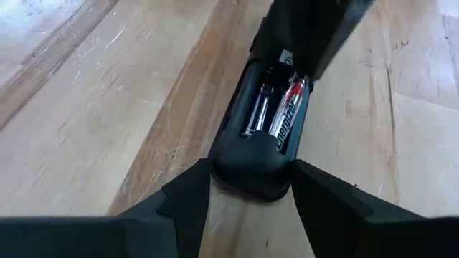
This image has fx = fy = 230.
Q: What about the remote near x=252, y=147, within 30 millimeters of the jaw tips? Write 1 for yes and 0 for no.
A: 1
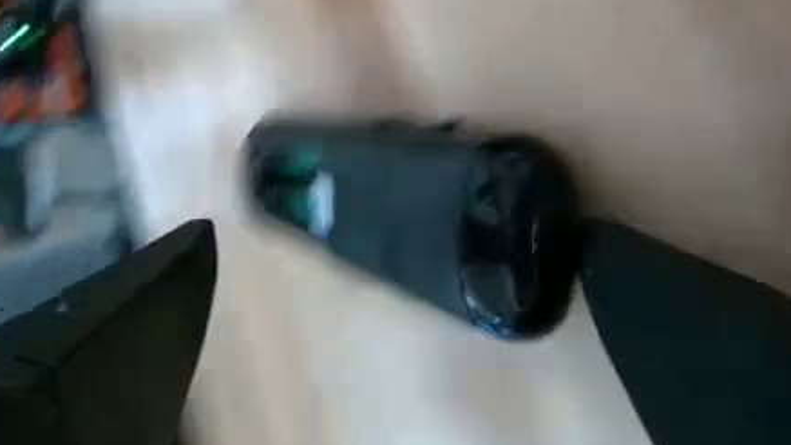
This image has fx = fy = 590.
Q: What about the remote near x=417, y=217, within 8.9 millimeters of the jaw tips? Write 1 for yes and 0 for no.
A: 0
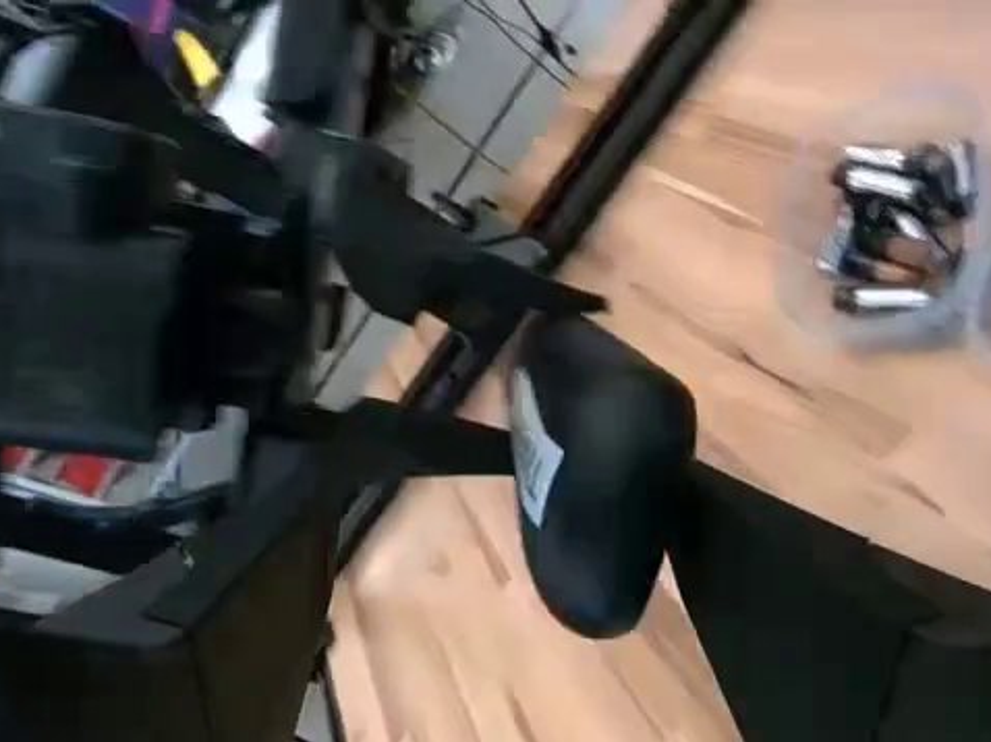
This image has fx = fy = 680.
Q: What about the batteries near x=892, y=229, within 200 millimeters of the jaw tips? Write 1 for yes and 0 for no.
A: 0
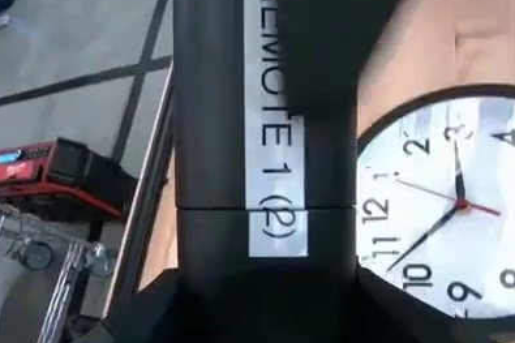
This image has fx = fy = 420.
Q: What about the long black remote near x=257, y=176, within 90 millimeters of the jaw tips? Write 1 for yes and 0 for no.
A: 1
